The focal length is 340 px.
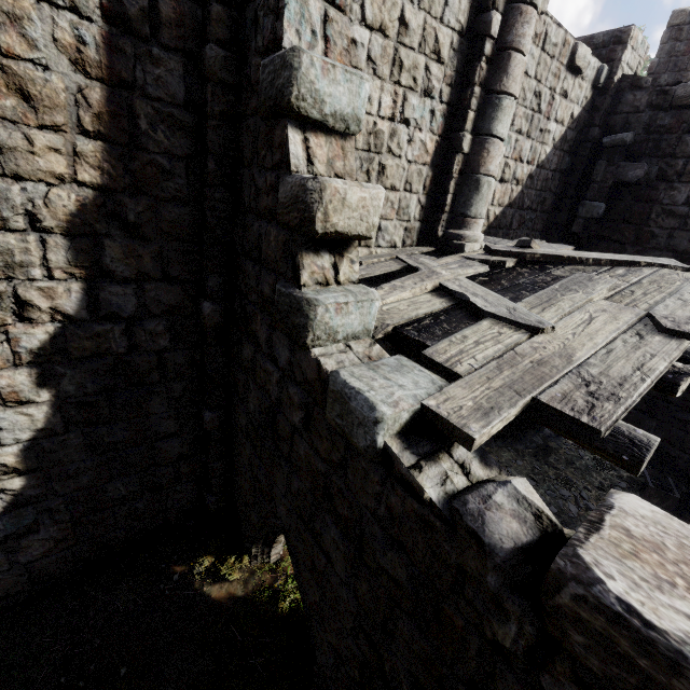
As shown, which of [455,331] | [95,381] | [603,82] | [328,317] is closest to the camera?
[328,317]

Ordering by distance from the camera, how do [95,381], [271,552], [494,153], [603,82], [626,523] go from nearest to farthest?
[626,523]
[95,381]
[271,552]
[494,153]
[603,82]

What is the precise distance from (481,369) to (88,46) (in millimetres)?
4545

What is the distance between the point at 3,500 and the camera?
13.5 feet

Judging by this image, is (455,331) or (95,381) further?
(95,381)

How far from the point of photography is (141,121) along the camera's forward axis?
11.7 feet

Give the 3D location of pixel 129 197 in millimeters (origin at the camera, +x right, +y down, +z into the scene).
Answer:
(-2329, -1594, 3736)

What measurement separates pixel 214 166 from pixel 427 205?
407 centimetres

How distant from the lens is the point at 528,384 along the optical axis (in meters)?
2.73

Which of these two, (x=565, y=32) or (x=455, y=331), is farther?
(x=565, y=32)

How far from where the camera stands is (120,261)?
3.90m

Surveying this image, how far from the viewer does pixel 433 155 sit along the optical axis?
242 inches

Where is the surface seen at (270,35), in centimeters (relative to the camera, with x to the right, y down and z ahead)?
(-67, -277, 308)

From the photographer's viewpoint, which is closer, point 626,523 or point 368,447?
point 626,523

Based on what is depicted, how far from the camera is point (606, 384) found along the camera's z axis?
2738 mm

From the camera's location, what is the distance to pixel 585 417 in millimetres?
2391

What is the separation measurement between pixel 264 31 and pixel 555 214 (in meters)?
8.98

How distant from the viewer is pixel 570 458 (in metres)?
8.22

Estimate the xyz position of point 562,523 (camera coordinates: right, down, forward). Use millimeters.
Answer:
(4194, 3445, 6660)

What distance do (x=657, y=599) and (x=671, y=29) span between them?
17365 millimetres

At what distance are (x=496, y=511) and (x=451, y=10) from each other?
691 centimetres

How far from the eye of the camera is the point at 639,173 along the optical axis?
26.3 feet

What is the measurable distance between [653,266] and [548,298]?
121 inches
